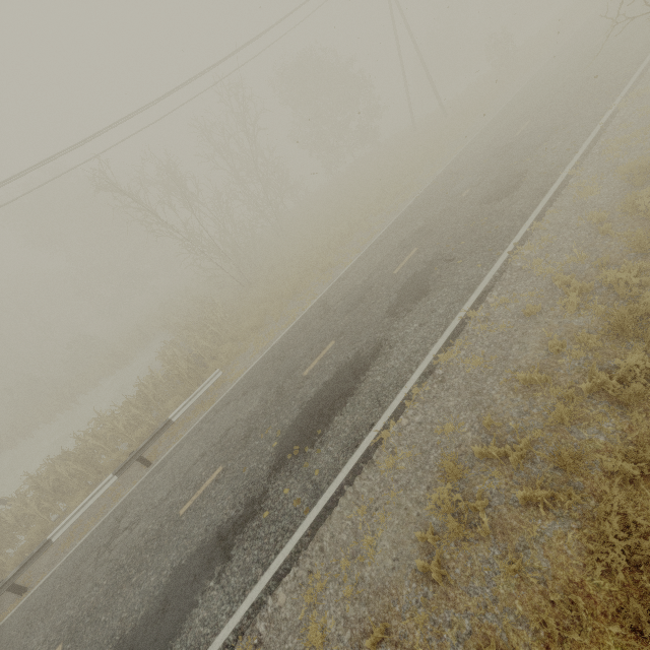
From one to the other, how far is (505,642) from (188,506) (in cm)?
774

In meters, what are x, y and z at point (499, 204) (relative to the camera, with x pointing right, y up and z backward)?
(6.26, 4.32, -11.67)

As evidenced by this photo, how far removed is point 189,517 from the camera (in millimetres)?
8547

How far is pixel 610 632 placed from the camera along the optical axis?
12.5 feet

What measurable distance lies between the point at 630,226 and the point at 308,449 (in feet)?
31.3

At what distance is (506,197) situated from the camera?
11.8 meters

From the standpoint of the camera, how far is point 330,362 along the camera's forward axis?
10203 millimetres

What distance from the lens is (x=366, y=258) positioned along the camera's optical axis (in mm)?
14820

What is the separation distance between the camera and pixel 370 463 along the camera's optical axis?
7020 mm

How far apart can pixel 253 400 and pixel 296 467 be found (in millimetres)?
3777

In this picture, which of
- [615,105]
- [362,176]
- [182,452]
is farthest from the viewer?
[362,176]

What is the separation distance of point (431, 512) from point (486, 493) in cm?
99

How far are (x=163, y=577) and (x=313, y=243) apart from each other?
59.1 ft

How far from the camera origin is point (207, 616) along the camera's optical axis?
632 centimetres

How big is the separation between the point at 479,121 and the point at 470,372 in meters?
21.7

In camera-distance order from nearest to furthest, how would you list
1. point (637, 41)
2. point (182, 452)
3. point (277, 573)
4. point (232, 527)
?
point (277, 573), point (232, 527), point (182, 452), point (637, 41)

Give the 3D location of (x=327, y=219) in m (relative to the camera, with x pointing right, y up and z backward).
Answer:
(0.19, 7.68, -23.73)

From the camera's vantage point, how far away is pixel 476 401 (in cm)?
674

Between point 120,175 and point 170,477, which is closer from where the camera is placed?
point 170,477

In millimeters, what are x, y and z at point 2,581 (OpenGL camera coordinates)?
(-10069, -8008, -10148)

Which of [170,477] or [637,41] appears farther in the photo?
[637,41]

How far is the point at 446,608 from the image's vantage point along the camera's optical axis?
4629 millimetres

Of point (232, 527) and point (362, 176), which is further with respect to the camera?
point (362, 176)
